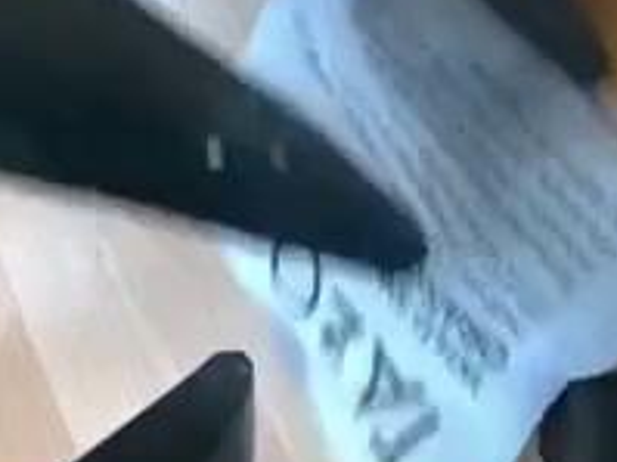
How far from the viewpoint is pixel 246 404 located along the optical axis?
8.9 centimetres

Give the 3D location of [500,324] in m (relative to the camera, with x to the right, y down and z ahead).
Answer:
(0.021, 0.010, 0.112)

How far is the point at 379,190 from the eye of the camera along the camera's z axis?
4.52 inches

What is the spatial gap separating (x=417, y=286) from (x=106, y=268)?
0.063 metres

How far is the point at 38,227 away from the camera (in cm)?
17.5

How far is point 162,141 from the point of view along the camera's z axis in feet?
0.332

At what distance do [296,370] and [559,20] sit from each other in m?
0.061

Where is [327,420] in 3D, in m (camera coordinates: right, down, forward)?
(0.003, 0.025, 0.133)

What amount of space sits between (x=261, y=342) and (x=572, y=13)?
0.215ft

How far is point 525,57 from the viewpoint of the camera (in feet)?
0.336

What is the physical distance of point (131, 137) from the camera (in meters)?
0.101

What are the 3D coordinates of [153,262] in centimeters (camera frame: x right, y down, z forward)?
(-2.4, 0.5, 15.5)

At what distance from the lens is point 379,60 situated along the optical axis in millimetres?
114

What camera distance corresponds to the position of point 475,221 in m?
0.112

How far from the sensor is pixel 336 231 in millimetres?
113
